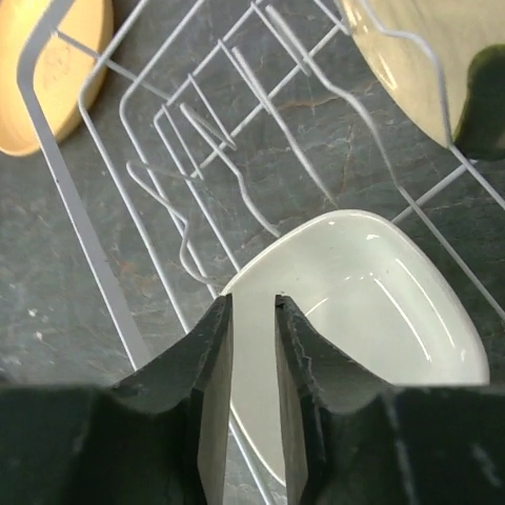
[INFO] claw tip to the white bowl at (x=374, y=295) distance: 79 millimetres.
